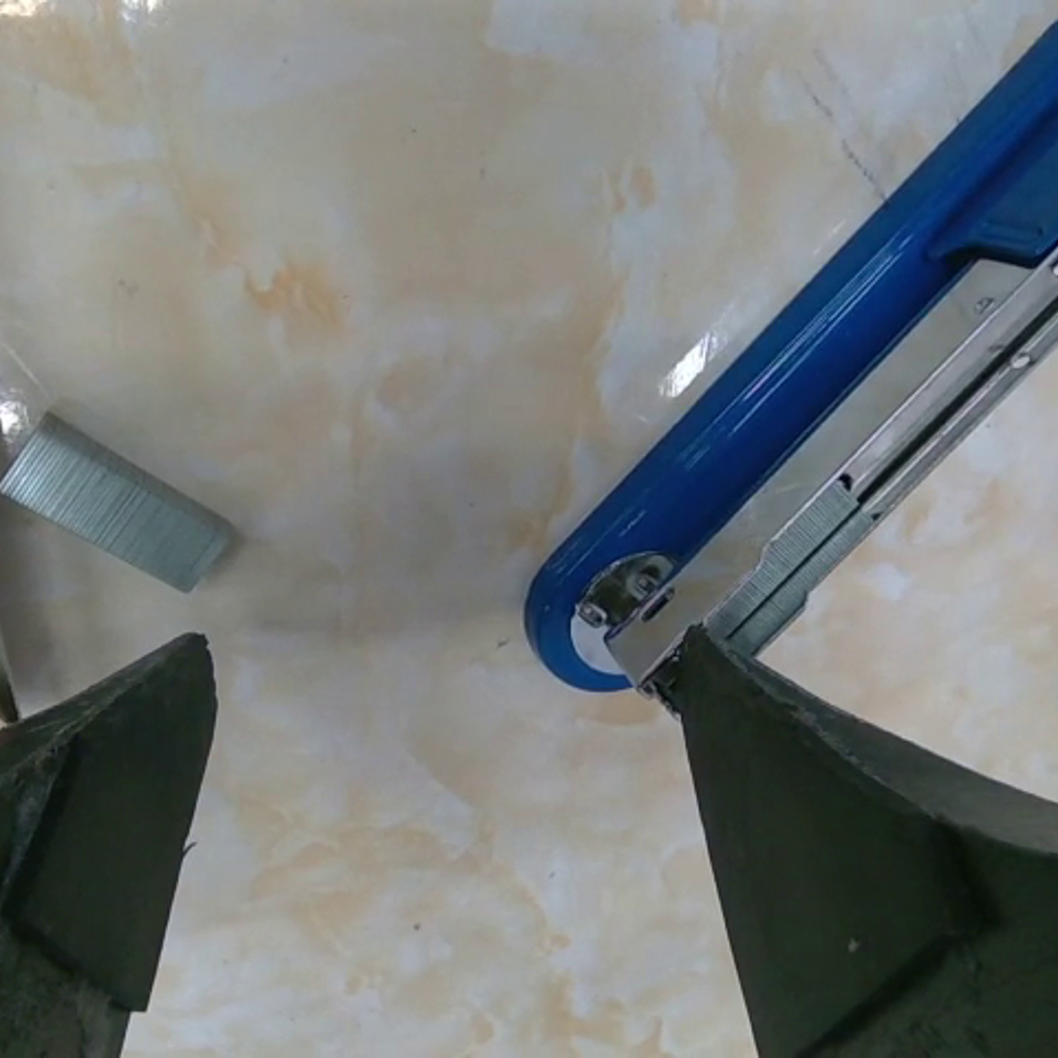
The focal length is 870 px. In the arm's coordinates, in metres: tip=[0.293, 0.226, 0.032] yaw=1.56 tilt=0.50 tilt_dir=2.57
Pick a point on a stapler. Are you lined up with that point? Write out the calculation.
Stapler: at (1034, 214)
Spot straight below the gripper: (419, 596)
Gap right in the picture ≈ 0.097 m
Gap up in the picture ≈ 0.070 m
Picture right, in the arm's axes = (cos(yaw), sin(yaw)) = (cos(1.56), sin(1.56)) = (0.011, 1.000)
Picture up, in the arm's axes = (-sin(yaw), cos(yaw)) = (-1.000, 0.011)
Move = gap right * picture right + gap up * picture up = 0.097 * (0.011, 1.000) + 0.070 * (-1.000, 0.011) = (-0.069, 0.098) m
Goal = tip + move = (0.293, 0.226) + (-0.069, 0.098) = (0.224, 0.324) m
Distance to move = sqrt((-0.069)^2 + 0.098^2) = 0.120 m
Lined up (within 0.02 m)? 0.120 >= 0.02, so no
